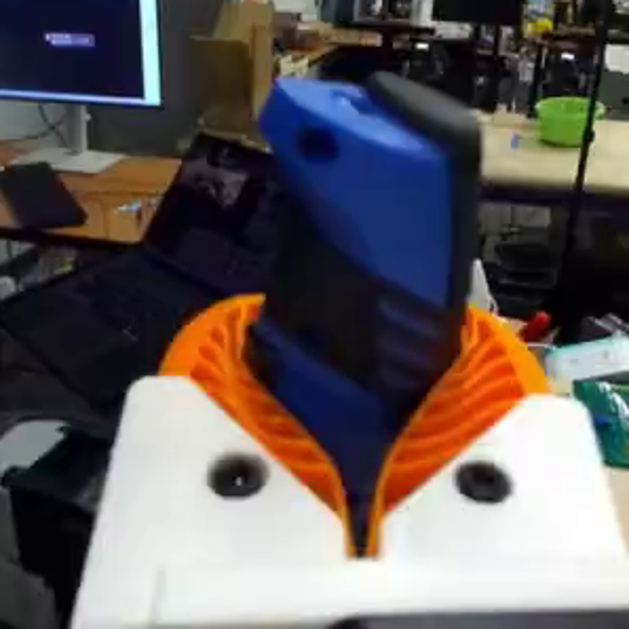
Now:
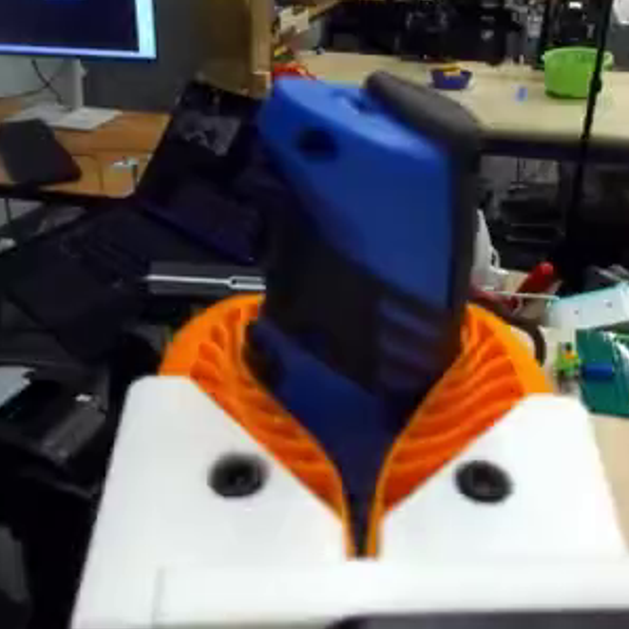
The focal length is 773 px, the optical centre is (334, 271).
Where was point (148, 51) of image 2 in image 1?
[154, 99]
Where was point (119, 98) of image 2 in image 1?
[123, 142]
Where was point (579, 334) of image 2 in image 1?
[576, 385]
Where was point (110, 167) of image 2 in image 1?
[115, 211]
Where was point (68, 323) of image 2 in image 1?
[79, 370]
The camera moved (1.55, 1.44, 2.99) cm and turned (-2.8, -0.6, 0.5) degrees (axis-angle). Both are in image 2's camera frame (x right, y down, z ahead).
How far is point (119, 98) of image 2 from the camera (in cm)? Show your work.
Match in image 1: (123, 142)
Lens distortion: small
Corrected for the turn = (123, 142) rotated by (2.8, 0.6, -0.5) degrees = (128, 105)
Disparity in x = 128 - 119 = 9 px, too small to triangulate
Depth by eye: about 230.7 cm
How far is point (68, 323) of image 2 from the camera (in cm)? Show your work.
Match in image 1: (79, 370)
Lens distortion: small
Corrected for the turn = (79, 370) rotated by (2.8, 0.6, -0.5) degrees = (90, 334)
Disparity in x = 90 - 68 = 22 px
Pixels from centre = 90 - 334 = -244 px
Depth = (focal length * move right - pixels from centre * move ahead) / disparity = (773 * 1.55 - (-244) * 2.99) / 22 = (1198.15 - (-729.56)) / 22 = 1927.71 / 22 = 87.6 cm
